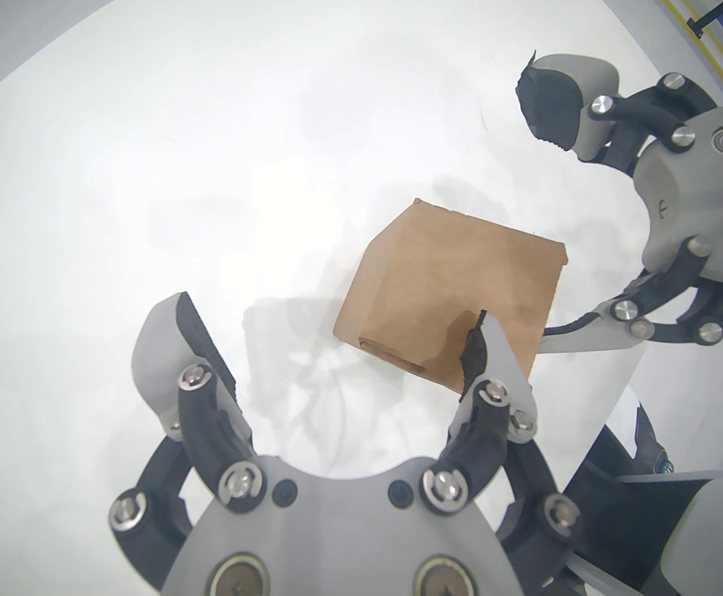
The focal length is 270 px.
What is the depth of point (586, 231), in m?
0.266
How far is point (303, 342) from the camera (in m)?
0.201
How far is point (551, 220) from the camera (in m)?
0.258
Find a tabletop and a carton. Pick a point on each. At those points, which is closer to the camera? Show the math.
Tabletop: pixel (170, 140), depth ≈ 19.2 cm
Carton: pixel (462, 270), depth ≈ 12.8 cm
Compare the depths: 12.8 < 19.2
Answer: carton
